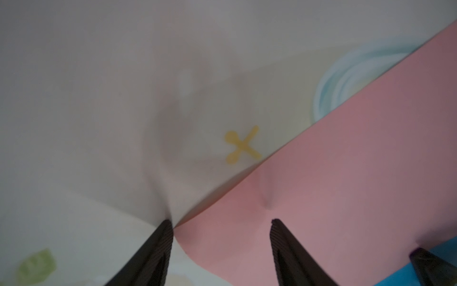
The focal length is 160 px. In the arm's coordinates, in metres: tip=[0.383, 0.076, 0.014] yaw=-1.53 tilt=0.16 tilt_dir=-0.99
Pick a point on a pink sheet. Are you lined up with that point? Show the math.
Pink sheet: at (357, 186)
Where the gripper would land: (222, 219)
Error right in the image ≈ 0.093 m
Error up in the image ≈ 0.013 m
Image right, in the arm's axes = (cos(yaw), sin(yaw)) = (cos(-1.53), sin(-1.53)) = (0.041, -0.999)
Image up, in the arm's axes = (-sin(yaw), cos(yaw)) = (0.999, 0.041)
Move = error right × image right + error up × image up = 0.093 × (0.041, -0.999) + 0.013 × (0.999, 0.041) = (0.017, -0.092) m
New position = tip + move = (0.383, 0.076) + (0.017, -0.092) = (0.400, -0.016) m
Distance to move = √(0.017² + (-0.092)²) = 0.094 m
Lined up (within 0.02 m)? 0.094 ≥ 0.02, so no
